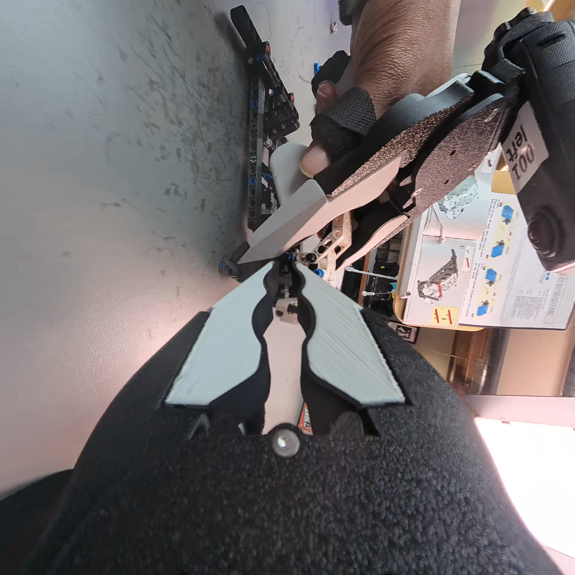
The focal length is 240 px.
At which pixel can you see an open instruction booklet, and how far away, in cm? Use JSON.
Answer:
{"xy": [497, 264], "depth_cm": 52.3}

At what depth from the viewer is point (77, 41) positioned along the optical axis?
8.8 cm

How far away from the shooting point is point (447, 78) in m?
0.137

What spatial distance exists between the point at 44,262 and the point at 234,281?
124 mm

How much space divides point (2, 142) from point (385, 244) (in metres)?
4.166

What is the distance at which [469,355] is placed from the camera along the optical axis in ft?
12.872

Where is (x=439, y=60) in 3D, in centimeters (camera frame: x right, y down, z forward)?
(8.1, -12.2, 12.9)

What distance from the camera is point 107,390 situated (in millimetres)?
120

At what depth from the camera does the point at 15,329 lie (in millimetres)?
86

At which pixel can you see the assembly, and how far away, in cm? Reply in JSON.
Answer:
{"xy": [329, 239], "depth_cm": 16.4}

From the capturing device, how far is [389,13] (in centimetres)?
11.8

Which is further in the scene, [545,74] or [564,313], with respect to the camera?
[564,313]

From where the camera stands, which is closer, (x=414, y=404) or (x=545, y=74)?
(x=414, y=404)

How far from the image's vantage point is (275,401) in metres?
0.346

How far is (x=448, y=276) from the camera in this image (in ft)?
1.705

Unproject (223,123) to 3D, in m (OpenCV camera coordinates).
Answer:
(-0.043, -0.111, 0.162)

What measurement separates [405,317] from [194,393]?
0.552 m

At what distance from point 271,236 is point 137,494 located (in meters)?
0.114
